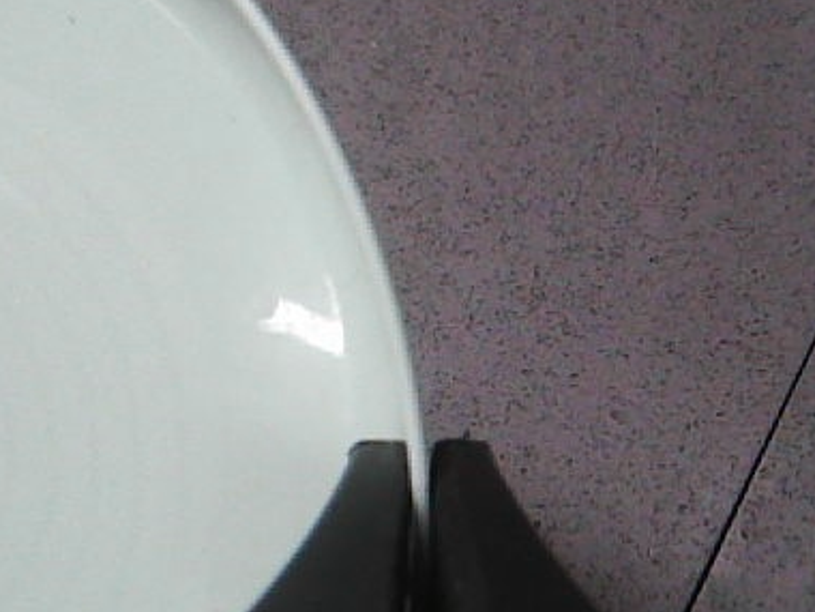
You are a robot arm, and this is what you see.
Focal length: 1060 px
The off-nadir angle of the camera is 34 degrees.
